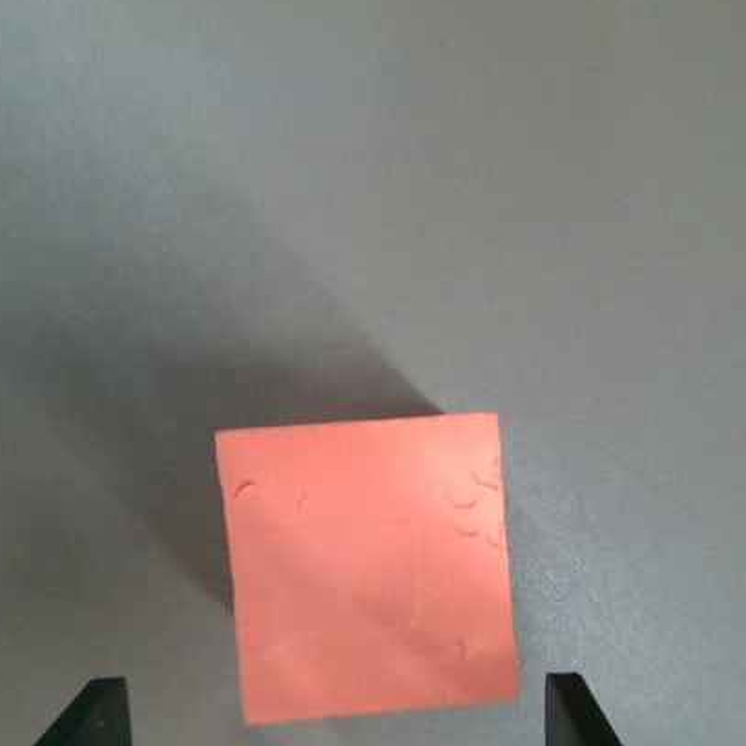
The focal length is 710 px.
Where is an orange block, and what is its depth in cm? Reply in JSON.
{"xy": [367, 531], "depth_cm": 14.7}
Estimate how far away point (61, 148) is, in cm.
20.3
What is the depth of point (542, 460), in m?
0.211
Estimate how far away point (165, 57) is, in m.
0.205
